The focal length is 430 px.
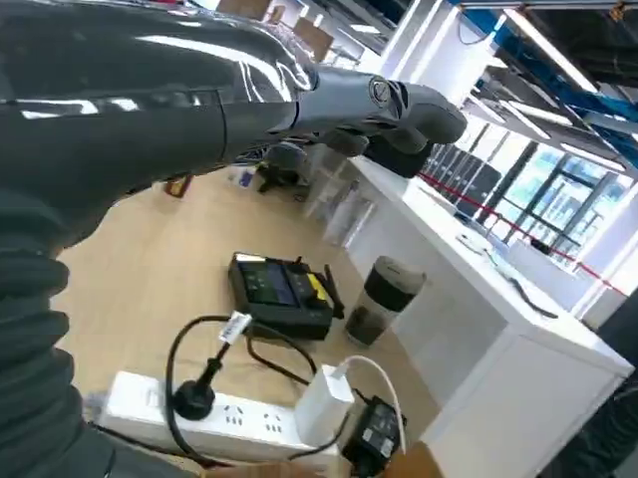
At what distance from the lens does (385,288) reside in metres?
0.631

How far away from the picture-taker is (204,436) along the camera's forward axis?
367mm

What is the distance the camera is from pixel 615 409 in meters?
1.282

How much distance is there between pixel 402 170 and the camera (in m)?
0.911

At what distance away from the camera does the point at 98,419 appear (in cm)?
34.3

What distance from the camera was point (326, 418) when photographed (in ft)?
1.296

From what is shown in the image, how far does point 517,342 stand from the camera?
373mm
